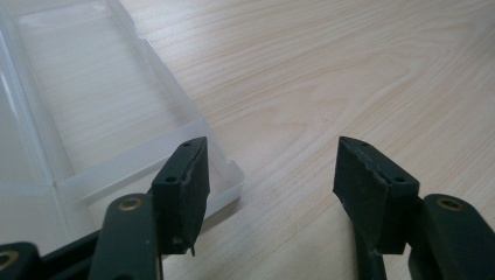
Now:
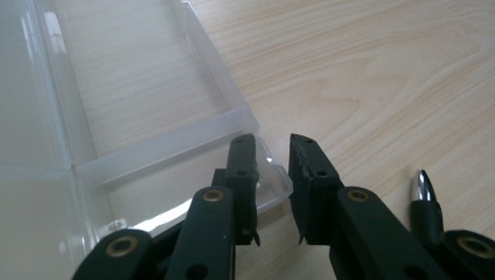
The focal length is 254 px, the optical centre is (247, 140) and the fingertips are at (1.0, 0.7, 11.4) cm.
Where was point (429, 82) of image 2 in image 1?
[367, 102]
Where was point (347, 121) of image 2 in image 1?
[295, 143]
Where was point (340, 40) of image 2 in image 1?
[288, 71]
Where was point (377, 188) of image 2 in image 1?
[323, 200]
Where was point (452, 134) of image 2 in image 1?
[389, 147]
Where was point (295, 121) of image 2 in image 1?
[248, 146]
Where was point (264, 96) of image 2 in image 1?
[221, 125]
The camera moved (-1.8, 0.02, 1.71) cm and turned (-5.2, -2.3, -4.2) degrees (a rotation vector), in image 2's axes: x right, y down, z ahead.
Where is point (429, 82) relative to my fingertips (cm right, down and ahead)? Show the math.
Same point in image 1: (367, 102)
Lens distortion: small
With the camera's turn undone = (367, 102) rotated by (5.2, 2.3, 4.2) degrees = (385, 87)
Disparity in x = 385 − 429 = -44 px
Pixels from centre = 385 − 247 = 138 px
Depth = (focal length × move right − pixels from centre × move ahead) ÷ disparity = (254 × (-1.8) − 138 × 1.71) ÷ (-44) = (-457.2 − 235.98) ÷ (-44) = -693.18 ÷ (-44) = 15.8 cm
Right of the camera = (x − centre x) × depth ÷ focal length = (429 − 247) × 15.8 ÷ 254 = 11.3 cm
Down from the camera = (y − centre y) × depth ÷ focal length = (82 − 140) × 15.8 ÷ 254 = -3.6 cm
From the fingertips = (right, down, depth) − fingertips = (11.3, -3.6, 15.8) − (1.0, 0.7, 11.4) = (10.3, -4.3, 4.4) cm
Is that point where the fingertips would close? no
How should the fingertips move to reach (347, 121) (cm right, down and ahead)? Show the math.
Same point in image 1: (295, 143)
Lens distortion: small
With the camera's turn undone = (295, 143) rotated by (5.2, 2.3, 4.2) degrees = (306, 124)
Disparity in x = 306 − 347 = -41 px
Pixels from centre = 306 − 247 = 59 px
Depth = (focal length × move right − pixels from centre × move ahead) ÷ disparity = (254 × (-1.8) − 59 × 1.71) ÷ (-41) = (-457.2 − 100.89) ÷ (-41) = -558.09 ÷ (-41) = 13.6 cm
Right of the camera = (x − centre x) × depth ÷ focal length = (347 − 247) × 13.6 ÷ 254 = 5.4 cm
Down from the camera = (y − centre y) × depth ÷ focal length = (121 − 140) × 13.6 ÷ 254 = -1.0 cm
From the fingertips = (right, down, depth) − fingertips = (5.4, -1.0, 13.6) − (1.0, 0.7, 11.4) = (4.4, -1.7, 2.2) cm
Is that point where the fingertips would close? no
